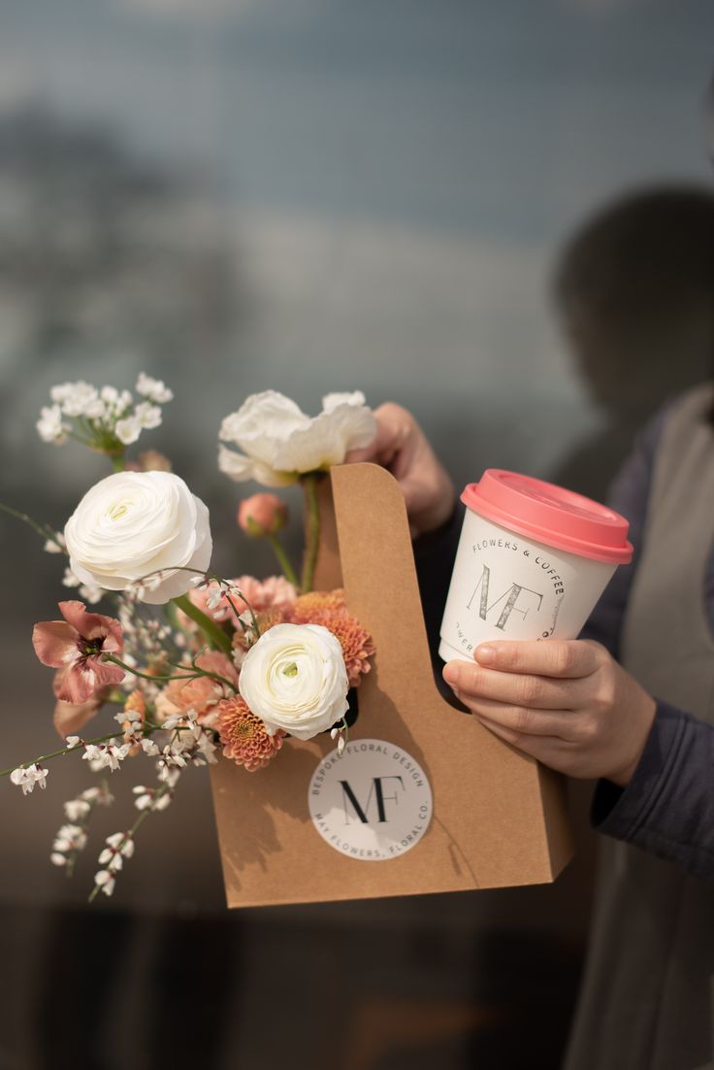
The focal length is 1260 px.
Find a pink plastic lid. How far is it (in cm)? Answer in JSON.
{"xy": [550, 516], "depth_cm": 63.0}
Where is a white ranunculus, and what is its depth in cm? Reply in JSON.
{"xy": [292, 437], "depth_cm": 68.7}
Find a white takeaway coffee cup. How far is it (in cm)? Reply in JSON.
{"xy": [527, 563], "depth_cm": 63.9}
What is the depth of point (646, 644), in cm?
83.5
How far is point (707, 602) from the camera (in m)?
0.81
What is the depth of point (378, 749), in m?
0.69
